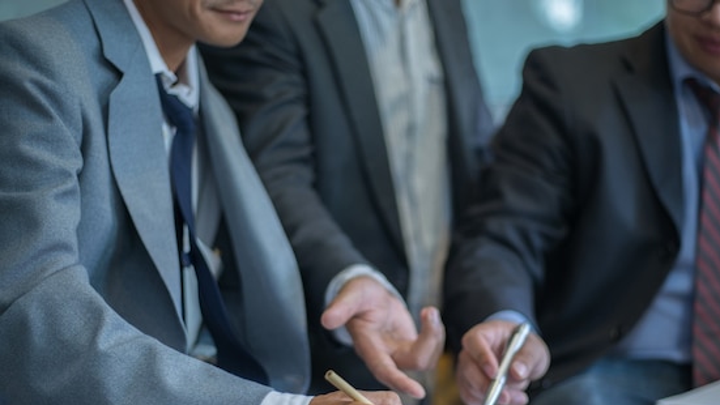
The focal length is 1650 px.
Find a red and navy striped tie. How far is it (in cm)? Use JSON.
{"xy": [716, 250], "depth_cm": 213.0}
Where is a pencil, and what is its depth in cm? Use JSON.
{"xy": [365, 400], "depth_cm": 147.2}
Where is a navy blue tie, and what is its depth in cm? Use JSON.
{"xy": [204, 276], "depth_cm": 178.0}
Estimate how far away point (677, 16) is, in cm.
213.5
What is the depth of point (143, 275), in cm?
171.3
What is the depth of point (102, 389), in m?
1.478
